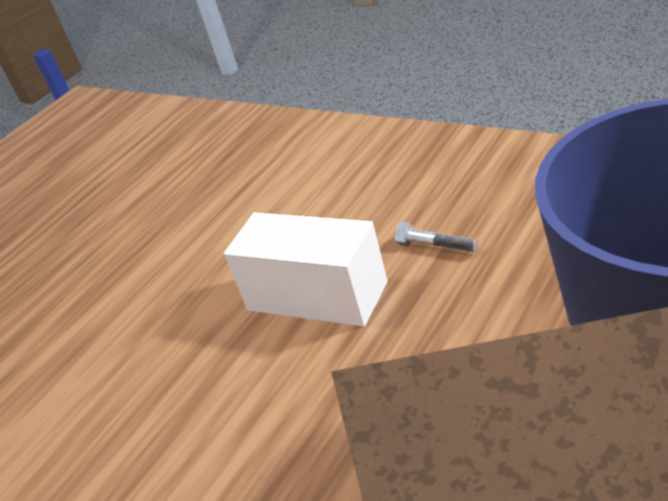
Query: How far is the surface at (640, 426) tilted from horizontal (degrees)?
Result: 66
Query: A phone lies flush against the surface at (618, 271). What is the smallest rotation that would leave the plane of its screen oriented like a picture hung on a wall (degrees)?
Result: 7
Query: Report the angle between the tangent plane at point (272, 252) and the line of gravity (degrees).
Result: 90
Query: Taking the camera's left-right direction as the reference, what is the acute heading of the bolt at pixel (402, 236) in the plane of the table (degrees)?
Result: 30
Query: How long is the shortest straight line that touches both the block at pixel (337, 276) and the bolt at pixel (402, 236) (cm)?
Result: 2.1
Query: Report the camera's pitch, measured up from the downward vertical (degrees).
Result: 53
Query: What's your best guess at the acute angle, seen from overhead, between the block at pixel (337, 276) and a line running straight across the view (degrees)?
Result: 23
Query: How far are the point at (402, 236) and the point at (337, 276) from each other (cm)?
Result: 5.4
